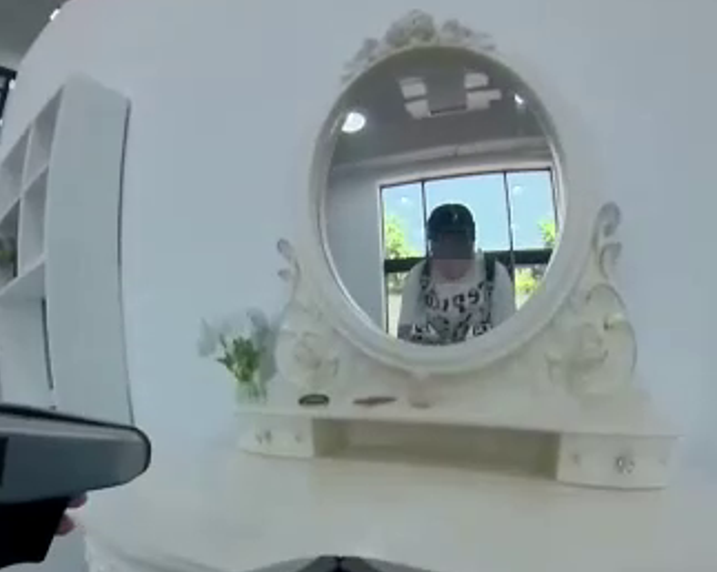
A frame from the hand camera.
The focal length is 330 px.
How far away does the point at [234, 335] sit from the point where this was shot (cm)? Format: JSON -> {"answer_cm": 77.6}
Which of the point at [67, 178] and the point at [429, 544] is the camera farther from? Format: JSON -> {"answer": "point at [67, 178]"}
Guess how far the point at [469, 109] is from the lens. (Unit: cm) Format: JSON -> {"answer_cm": 66.0}
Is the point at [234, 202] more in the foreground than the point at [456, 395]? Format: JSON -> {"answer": false}
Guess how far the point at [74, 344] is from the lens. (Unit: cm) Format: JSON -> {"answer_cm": 88.9}
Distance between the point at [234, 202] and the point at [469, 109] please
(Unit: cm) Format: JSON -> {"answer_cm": 55.7}
